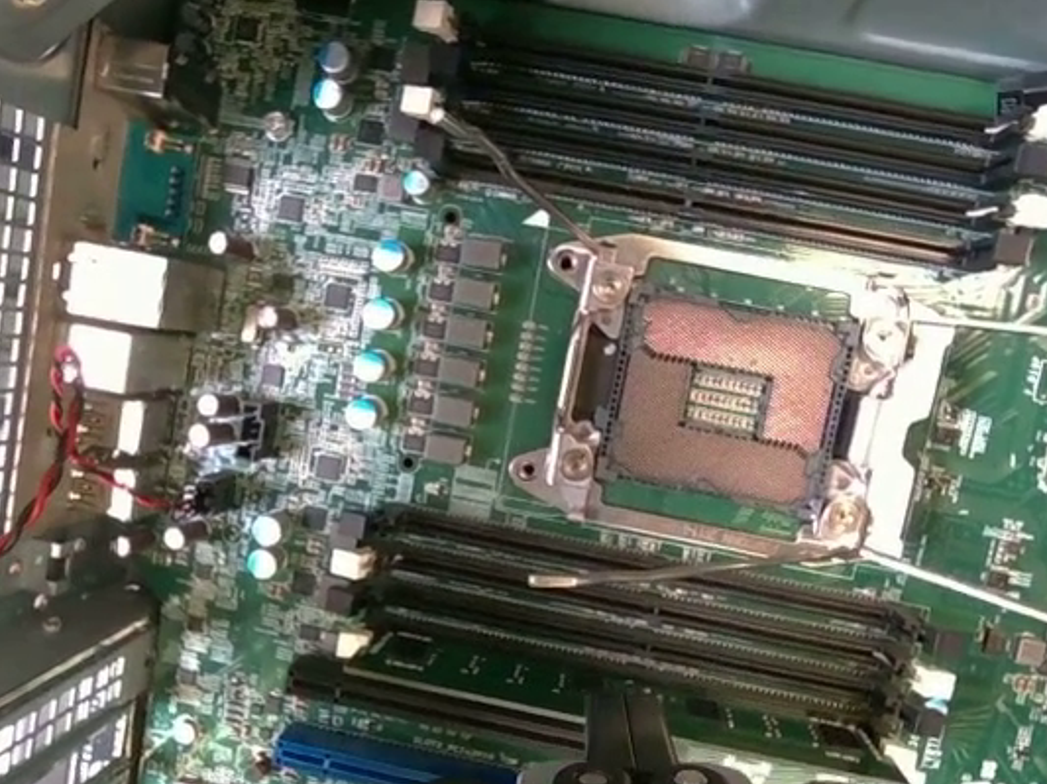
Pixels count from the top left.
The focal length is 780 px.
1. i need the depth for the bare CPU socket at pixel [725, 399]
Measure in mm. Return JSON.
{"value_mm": 202}
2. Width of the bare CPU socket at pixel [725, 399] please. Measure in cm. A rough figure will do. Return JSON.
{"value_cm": 6}
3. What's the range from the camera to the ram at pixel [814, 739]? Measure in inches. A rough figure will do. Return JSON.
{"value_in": 8}
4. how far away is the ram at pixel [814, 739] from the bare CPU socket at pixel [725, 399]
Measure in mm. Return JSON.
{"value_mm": 88}
